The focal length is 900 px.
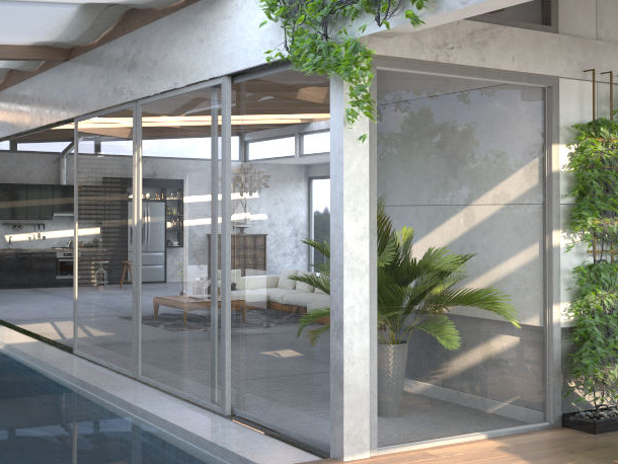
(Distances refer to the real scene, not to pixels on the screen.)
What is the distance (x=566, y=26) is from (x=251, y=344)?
3.43 meters

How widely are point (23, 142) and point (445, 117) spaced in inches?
600

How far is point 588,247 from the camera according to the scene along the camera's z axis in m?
7.00

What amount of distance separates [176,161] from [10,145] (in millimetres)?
12897

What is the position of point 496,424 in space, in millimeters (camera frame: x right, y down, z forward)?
(1365, 1408, 6671)

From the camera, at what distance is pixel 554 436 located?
6672 millimetres

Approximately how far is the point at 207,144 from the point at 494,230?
243cm

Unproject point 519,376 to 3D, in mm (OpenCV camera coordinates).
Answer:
(1552, 1071, 6794)

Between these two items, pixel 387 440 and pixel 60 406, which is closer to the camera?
pixel 387 440

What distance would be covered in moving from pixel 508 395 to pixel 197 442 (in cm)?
231

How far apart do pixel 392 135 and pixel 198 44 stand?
7.40 ft

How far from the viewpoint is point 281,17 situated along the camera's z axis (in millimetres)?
6358

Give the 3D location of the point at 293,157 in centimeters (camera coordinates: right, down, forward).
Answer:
(-12, -54, 649)

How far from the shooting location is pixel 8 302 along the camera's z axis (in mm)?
16114

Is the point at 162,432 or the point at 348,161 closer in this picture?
the point at 348,161

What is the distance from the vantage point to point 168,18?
8.01 m

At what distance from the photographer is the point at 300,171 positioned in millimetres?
6411

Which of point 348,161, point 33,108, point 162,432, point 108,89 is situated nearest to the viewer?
point 348,161

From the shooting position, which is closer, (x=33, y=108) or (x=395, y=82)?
(x=395, y=82)

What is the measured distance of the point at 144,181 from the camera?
28.0ft

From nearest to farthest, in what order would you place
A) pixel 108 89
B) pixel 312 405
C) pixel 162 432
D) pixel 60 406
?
pixel 312 405
pixel 162 432
pixel 60 406
pixel 108 89

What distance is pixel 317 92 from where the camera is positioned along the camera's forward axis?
20.4ft

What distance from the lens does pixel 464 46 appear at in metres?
6.40
